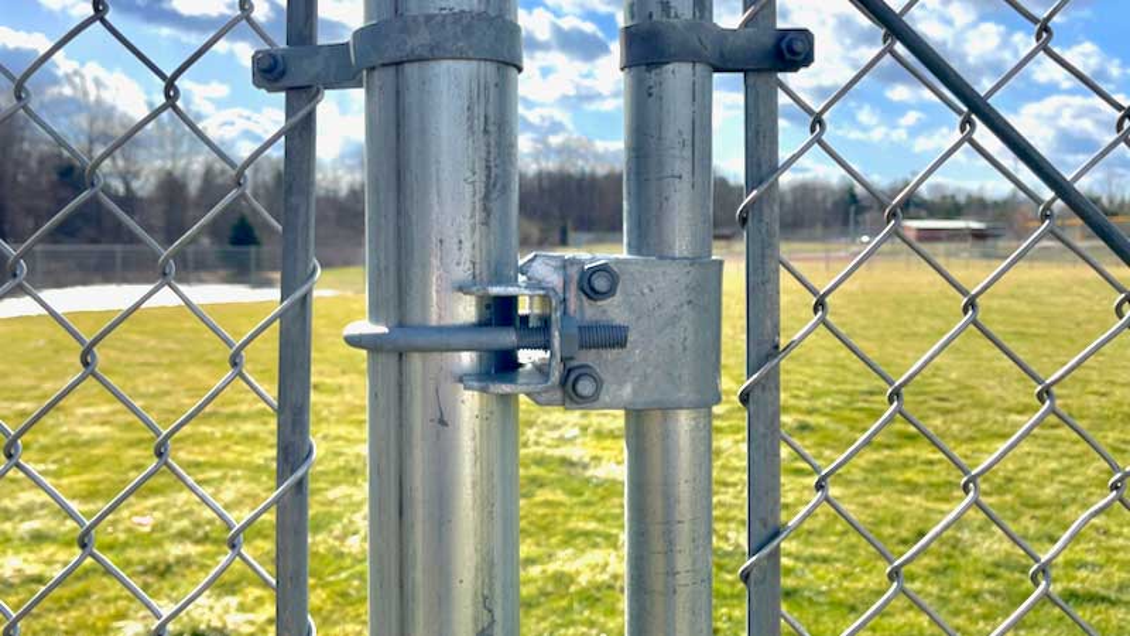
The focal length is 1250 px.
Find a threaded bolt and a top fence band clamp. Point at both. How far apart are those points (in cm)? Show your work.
Threaded bolt: pixel (584, 337), depth ≈ 59.9 cm
Top fence band clamp: pixel (390, 48), depth ≈ 57.5 cm
Gap across the image ≈ 16.1 cm
Depth gap = 59.9 - 57.5 = 2.4 cm
Total distance = sqrt(gap across the image^2 + depth gap^2) = sqrt(16.1^2 + 2.4^2) = 16.3 cm
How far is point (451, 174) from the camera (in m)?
0.57
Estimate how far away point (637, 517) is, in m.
0.65
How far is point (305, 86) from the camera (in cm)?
64.8
